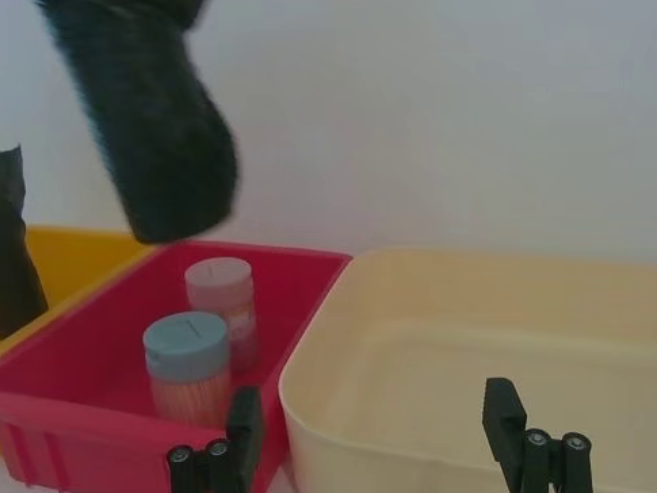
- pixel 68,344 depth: 14.9 inches
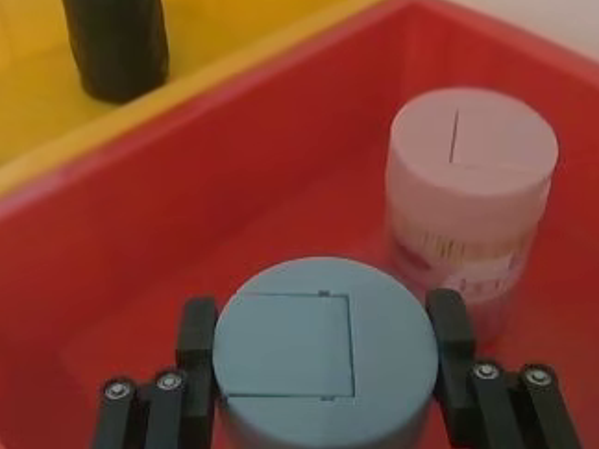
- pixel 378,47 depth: 12.1 inches
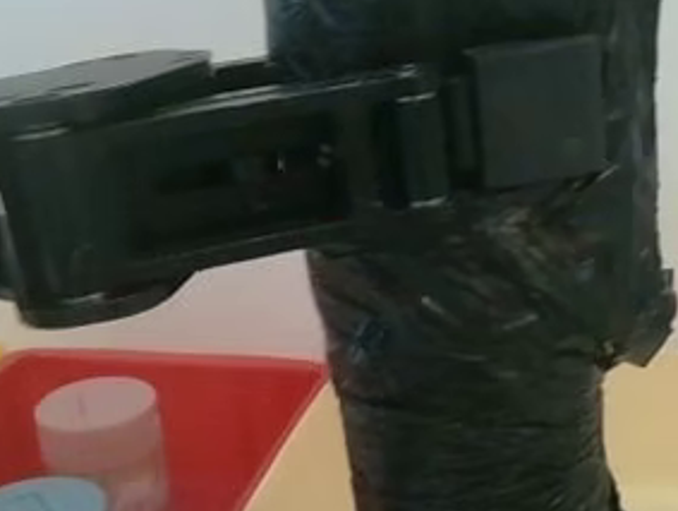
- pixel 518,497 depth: 6.0 inches
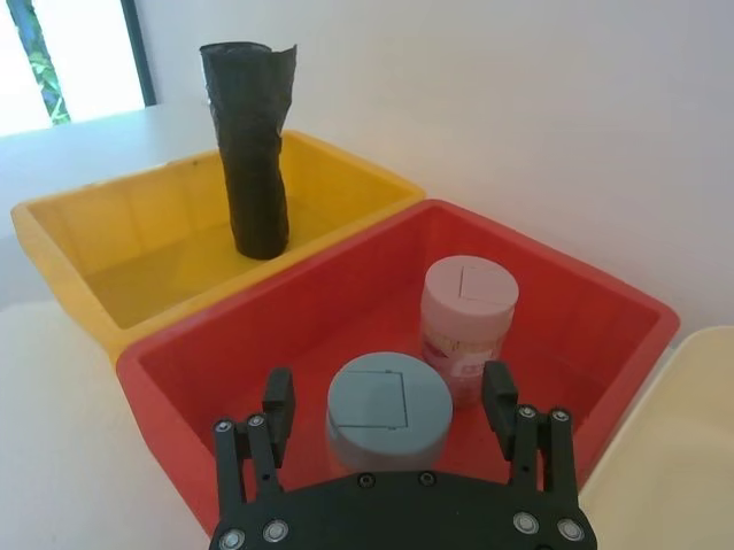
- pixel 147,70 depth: 32.3 inches
